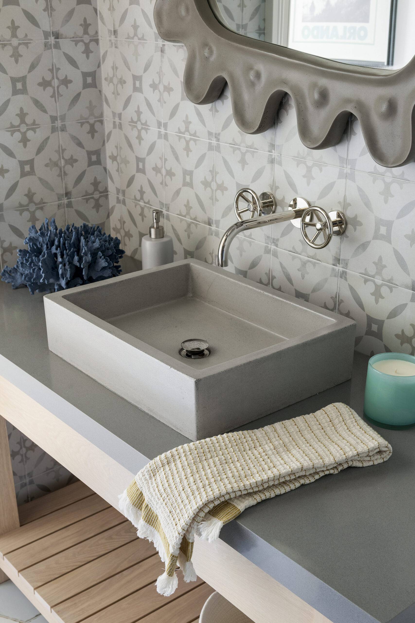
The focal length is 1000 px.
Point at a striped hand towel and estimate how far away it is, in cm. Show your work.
Position in the image: (239, 479)
Edge pixels: (134, 524), (364, 423)
Size in the image = √((364 − 134)² + (524 − 423)²) = 251 px
True size ≈ 46.3 cm
Depth = focal length × true size ÷ size in the image = 1000 × 46.3 ÷ 251 = 184.5 cm
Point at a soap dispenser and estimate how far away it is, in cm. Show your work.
Position in the image: (156, 245)
Edge pixels: (155, 265), (158, 210)
Size in the image = √((158 − 155)² + (265 − 210)²) = 55 px
True size ≈ 14.4 cm
Depth = focal length × true size ÷ size in the image = 1000 × 14.4 ÷ 55 = 261.8 cm
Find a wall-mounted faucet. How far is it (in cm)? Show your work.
Position in the image: (296, 213)
Edge pixels: (234, 223), (346, 222)
Size in the image = √((346 − 234)² + (223 − 222)²) = 112 px
True size ≈ 25.6 cm
Depth = focal length × true size ÷ size in the image = 1000 × 25.6 ÷ 112 = 228.6 cm
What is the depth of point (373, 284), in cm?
221.3
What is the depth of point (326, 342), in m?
2.08
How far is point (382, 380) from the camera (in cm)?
197.5
